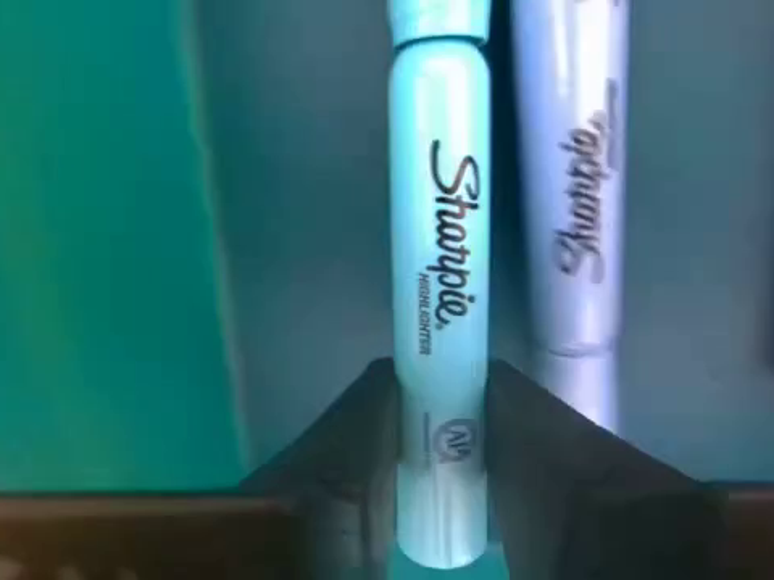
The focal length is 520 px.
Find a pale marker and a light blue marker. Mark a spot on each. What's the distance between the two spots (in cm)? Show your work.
Pale marker: at (584, 192), depth ≈ 9.4 cm
Light blue marker: at (439, 276), depth ≈ 8.9 cm
Offset in the image plane ≈ 3.1 cm
Depth offset = 9.4 − 8.9 = 0.5 cm
Straight-line distance = √(offset in the image plane² + depth offset²) = √(3.1² + 0.5²) = 3.1 cm
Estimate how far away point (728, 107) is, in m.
0.099
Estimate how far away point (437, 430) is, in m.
0.095
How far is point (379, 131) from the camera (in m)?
0.111
